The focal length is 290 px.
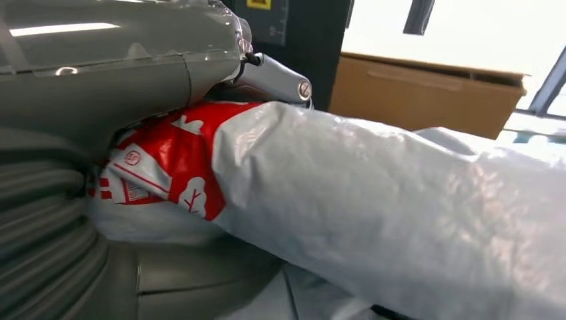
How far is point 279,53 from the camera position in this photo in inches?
10.16

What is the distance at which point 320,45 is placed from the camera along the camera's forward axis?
248 mm

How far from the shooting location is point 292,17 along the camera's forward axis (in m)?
0.240
